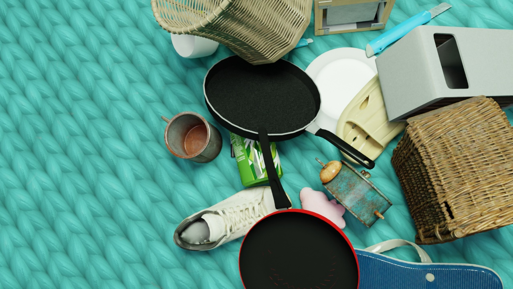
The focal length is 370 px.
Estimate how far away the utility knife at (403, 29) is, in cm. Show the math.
Edge pixels: (365, 54), (446, 2)
Actual span across the line of sight ~ 19.3 cm
Span in pixels = sqrt((446 - 365)**2 + (54 - 2)**2) = 96 px
Depth = focal length * actual span / span in pixels = 370 * 19.3 / 96 = 74.4 cm
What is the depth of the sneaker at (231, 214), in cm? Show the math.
Edge pixels: (176, 245), (273, 197)
Actual span across the line of sight ~ 20.6 cm
Span in pixels = sqrt((273 - 176)**2 + (245 - 197)**2) = 108 px
Depth = focal length * actual span / span in pixels = 370 * 20.6 / 108 = 70.6 cm
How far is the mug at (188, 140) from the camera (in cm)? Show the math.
Edge pixels: (164, 137), (221, 137)
Actual span across the line of sight ~ 11.6 cm
Span in pixels = 221 - 164 = 57 px
Depth = focal length * actual span / span in pixels = 370 * 11.6 / 57 = 75.3 cm
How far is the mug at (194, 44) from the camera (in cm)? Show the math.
Edge pixels: (170, 36), (219, 44)
Actual span across the line of sight ~ 10.4 cm
Span in pixels = sqrt((219 - 170)**2 + (44 - 36)**2) = 50 px
Depth = focal length * actual span / span in pixels = 370 * 10.4 / 50 = 77.0 cm
